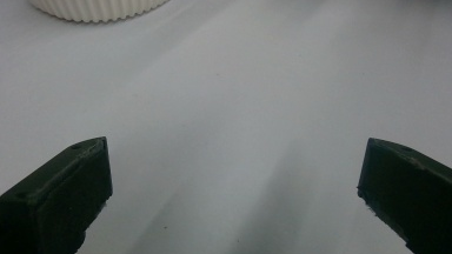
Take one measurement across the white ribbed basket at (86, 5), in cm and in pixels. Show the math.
Physical span ~ 9.7 cm
Opposite edges: (34, 5), (159, 5)
Span in pixels = 159 - 34 = 125 px
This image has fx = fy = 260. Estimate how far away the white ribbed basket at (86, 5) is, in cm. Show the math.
Depth = focal length * physical span / span in pixels = 260 * 9.7 / 125 = 20.2 cm
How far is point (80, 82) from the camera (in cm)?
17.1
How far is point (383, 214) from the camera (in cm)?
8.1
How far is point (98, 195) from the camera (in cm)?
7.8
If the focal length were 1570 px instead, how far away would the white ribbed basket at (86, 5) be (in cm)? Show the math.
Depth = focal length * physical span / span in pixels = 1570 * 9.7 / 125 = 121.8 cm
